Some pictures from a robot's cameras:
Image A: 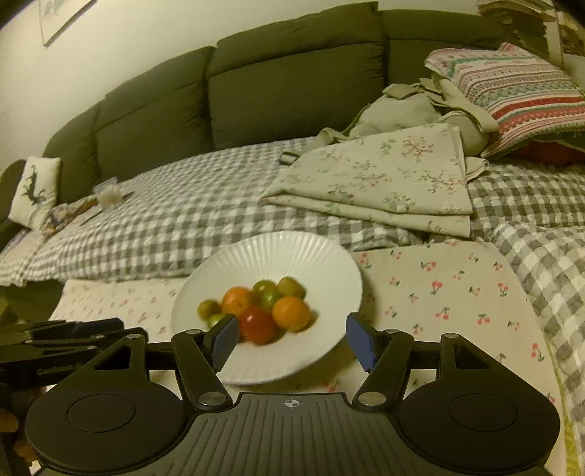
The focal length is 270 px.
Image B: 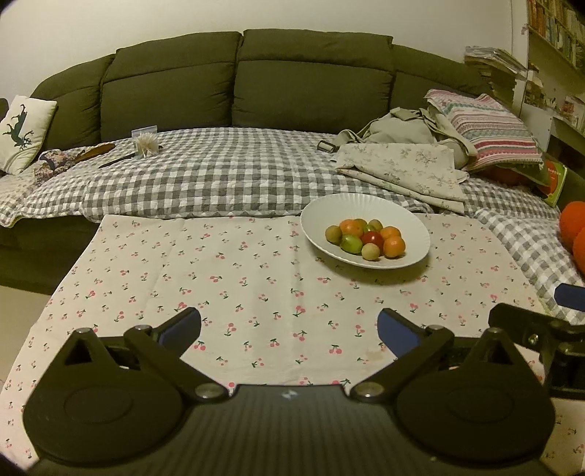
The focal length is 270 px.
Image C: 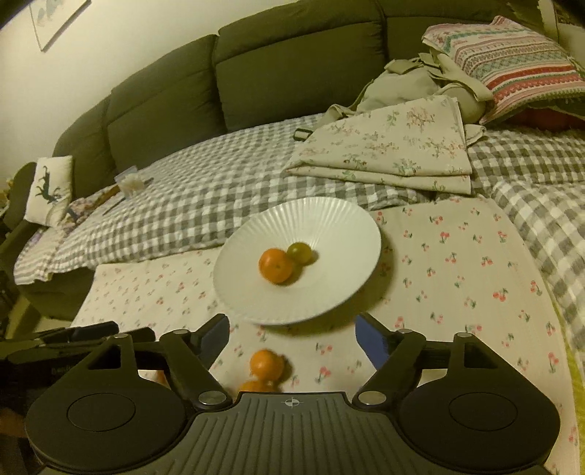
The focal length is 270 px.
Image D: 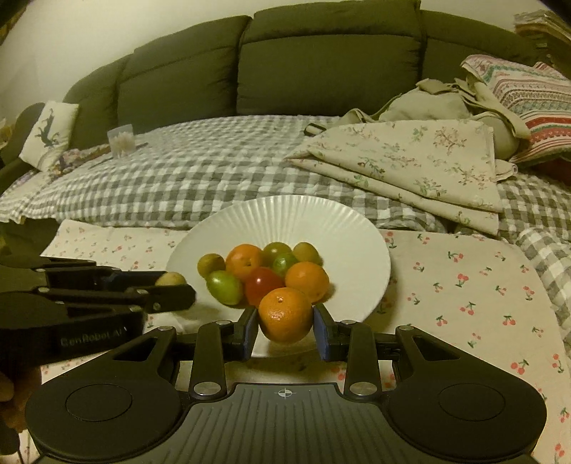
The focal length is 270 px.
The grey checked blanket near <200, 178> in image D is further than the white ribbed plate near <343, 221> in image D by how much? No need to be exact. 86 mm.
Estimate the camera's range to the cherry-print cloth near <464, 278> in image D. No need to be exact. Maybe 223 mm.
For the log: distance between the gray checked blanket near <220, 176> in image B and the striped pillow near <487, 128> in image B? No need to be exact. Roughly 723 mm in a straight line.
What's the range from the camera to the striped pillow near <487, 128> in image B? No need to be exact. Its depth is about 566 mm.
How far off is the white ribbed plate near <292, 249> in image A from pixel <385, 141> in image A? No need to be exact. About 269 mm apart.
